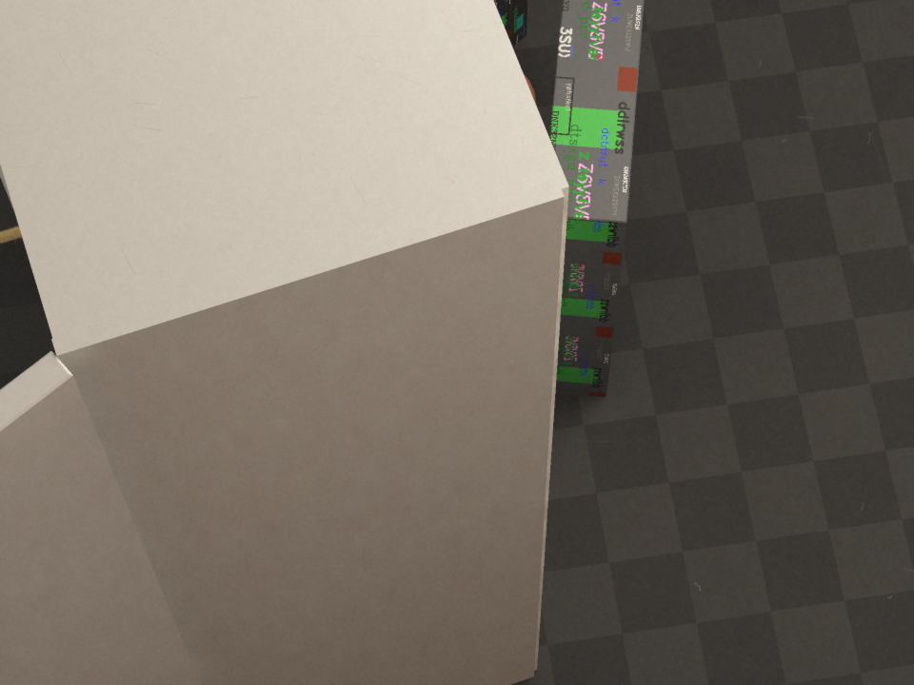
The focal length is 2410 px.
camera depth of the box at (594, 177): 1.5 m
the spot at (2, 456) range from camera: 0.9 m
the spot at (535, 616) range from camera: 1.5 m
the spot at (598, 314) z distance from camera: 1.6 m
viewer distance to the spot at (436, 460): 1.2 m
